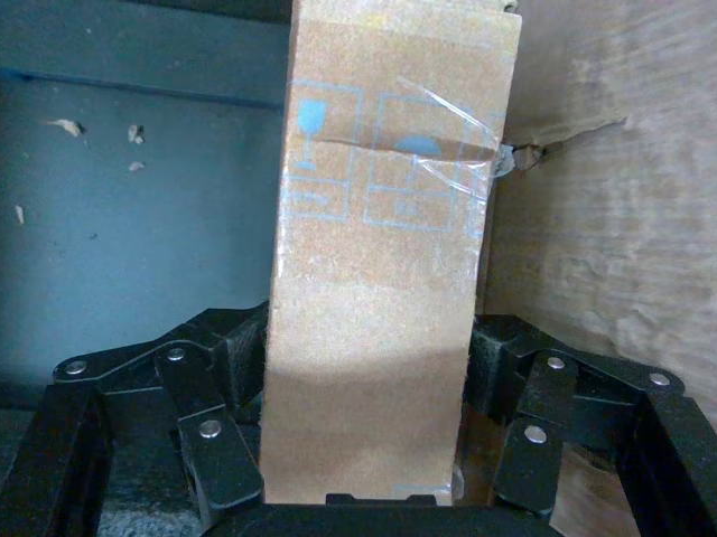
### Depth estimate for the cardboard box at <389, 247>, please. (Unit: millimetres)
It's about 121mm away.

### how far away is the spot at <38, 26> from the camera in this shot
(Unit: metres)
About 0.24m.

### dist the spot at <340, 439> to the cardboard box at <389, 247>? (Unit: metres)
My estimate is 0.05m.

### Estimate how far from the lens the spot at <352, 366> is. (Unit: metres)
About 0.12m.

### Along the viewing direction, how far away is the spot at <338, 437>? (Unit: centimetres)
The spot at <338, 437> sits about 12cm away.

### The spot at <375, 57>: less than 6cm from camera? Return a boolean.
False

